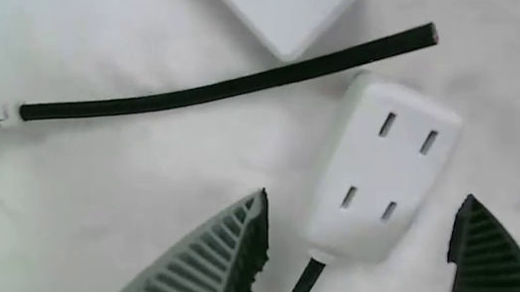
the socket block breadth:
3.2 centimeters
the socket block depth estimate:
12.8 centimeters
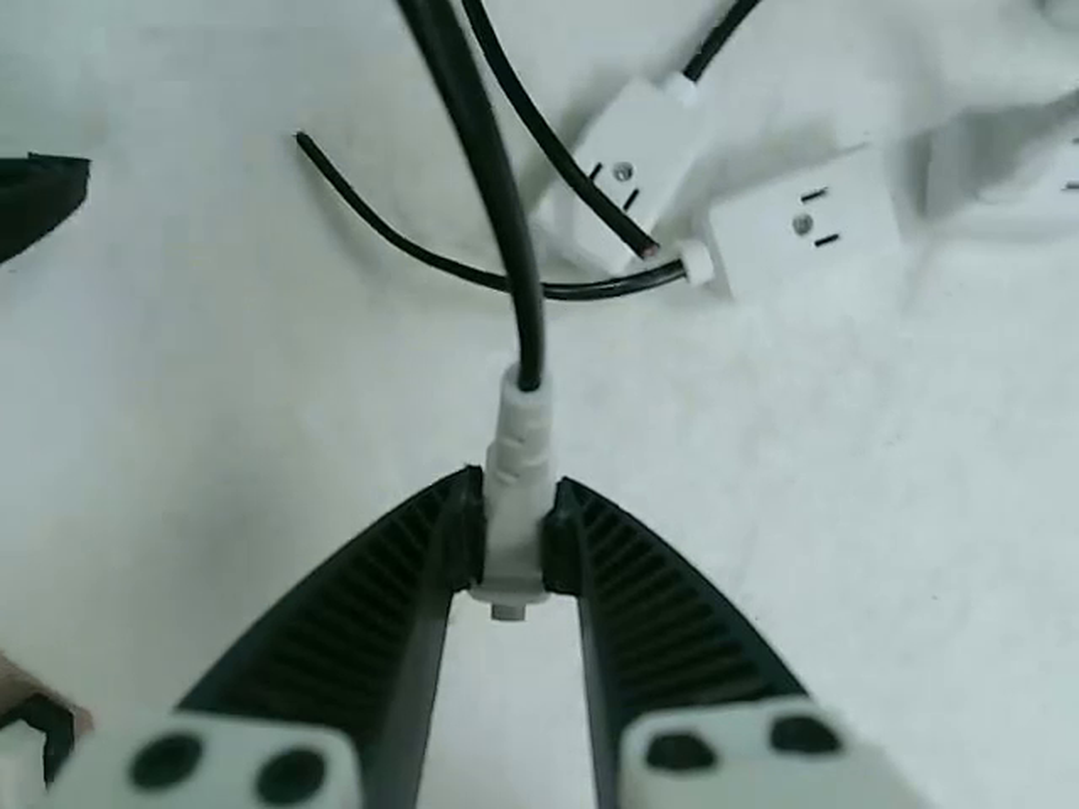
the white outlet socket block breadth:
2.5 centimeters
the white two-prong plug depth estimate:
12.3 centimeters
